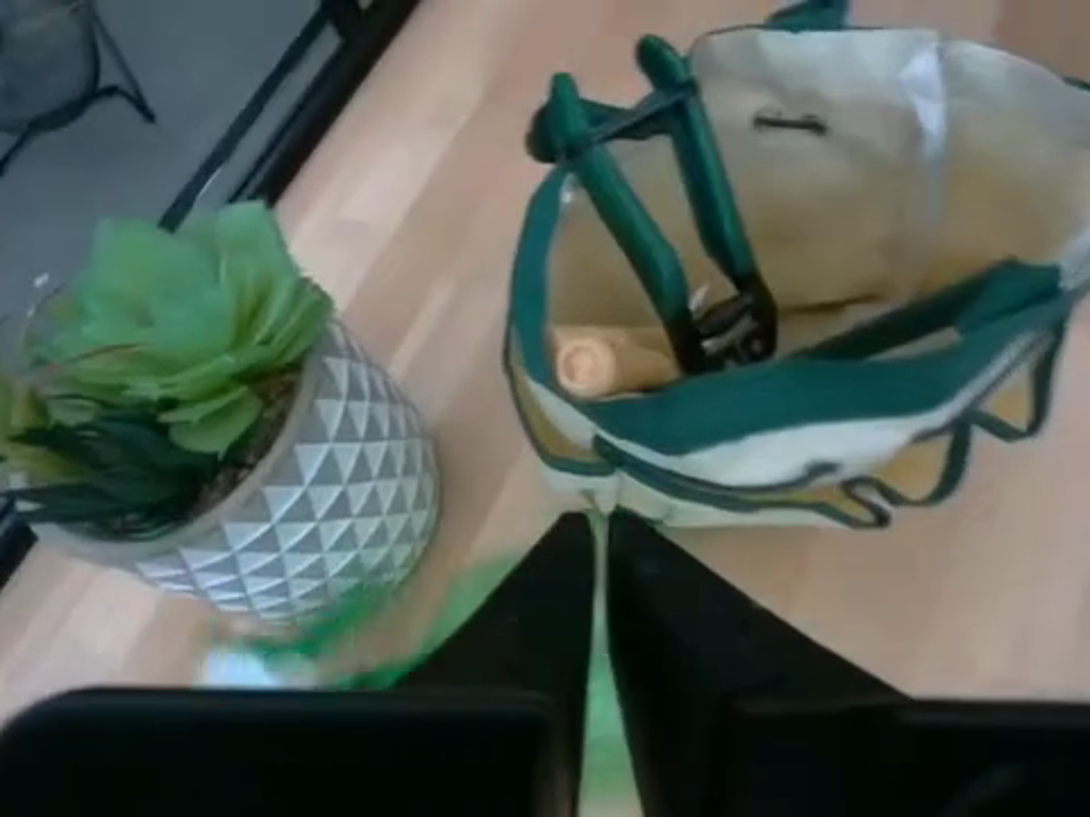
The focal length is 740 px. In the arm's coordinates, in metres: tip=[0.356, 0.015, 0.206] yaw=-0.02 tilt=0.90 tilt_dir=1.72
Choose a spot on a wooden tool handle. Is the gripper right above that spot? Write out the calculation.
Wooden tool handle: pixel (607, 359)
Where the gripper would land: (666, 732)
Gap right in the image ≈ -0.001 m
Gap up in the image ≈ 0.076 m
Image right, in the arm's axes = (cos(yaw), sin(yaw)) = (cos(-0.02), sin(-0.02)) = (1.000, -0.020)
Image up, in the arm's axes = (-sin(yaw), cos(yaw)) = (0.020, 1.000)
Move = gap right × image right + gap up × image up = -0.001 × (1.000, -0.020) + 0.076 × (0.020, 1.000) = (0.001, 0.076) m
New position = tip + move = (0.356, 0.015) + (0.001, 0.076) = (0.357, 0.091) m
Length of the move = √(0.001² + 0.076²) = 0.076 m
Lined up (within 0.02 m)? 0.076 ≥ 0.02, so no
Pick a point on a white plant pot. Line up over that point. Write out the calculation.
White plant pot: pixel (246, 491)
Where the gripper would land: (666, 732)
Gap right in the image ≈ -0.122 m
Gap up in the image ≈ 0.061 m
Image right, in the arm's axes = (cos(yaw), sin(yaw)) = (cos(-0.02), sin(-0.02)) = (1.000, -0.020)
Image up, in the arm's axes = (-sin(yaw), cos(yaw)) = (0.020, 1.000)
Move = gap right × image right + gap up × image up = -0.122 × (1.000, -0.020) + 0.061 × (0.020, 1.000) = (-0.121, 0.063) m
New position = tip + move = (0.356, 0.015) + (-0.121, 0.063) = (0.235, 0.078) m
Length of the move = √((-0.121)² + 0.063²) = 0.136 m
Lined up already (within 0.02 m)? 0.136 ≥ 0.02, so no
